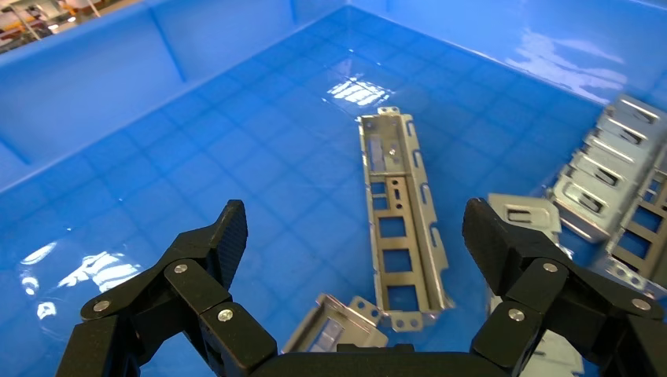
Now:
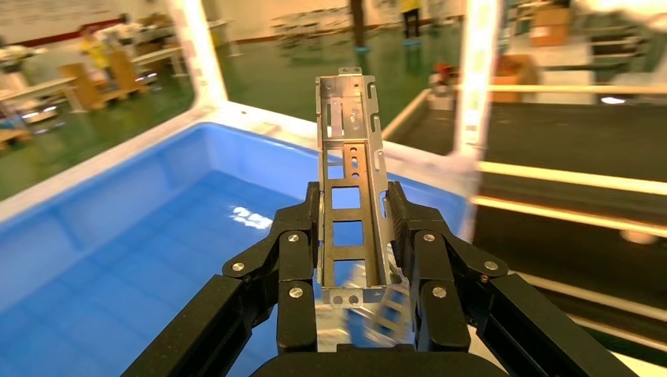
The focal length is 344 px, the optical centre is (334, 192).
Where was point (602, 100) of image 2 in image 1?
out of view
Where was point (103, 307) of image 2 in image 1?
[208, 159]
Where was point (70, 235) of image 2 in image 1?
[174, 63]
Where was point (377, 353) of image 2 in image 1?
on the gripper
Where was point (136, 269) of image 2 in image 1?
[248, 120]
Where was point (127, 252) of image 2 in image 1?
[238, 97]
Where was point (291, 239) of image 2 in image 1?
on the gripper
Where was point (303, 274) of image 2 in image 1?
on the gripper
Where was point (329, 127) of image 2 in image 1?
moved
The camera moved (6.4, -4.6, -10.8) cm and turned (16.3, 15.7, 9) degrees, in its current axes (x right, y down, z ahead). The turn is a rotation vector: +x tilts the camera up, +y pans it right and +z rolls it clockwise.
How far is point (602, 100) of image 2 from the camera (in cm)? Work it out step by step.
Same point in image 1: out of view, so can't triangulate
Depth by eye ≈ 132.4 cm
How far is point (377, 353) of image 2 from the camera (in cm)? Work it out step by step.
Same point in image 1: it moves with the camera, so can't triangulate
Depth by eye ≈ 7.1 cm
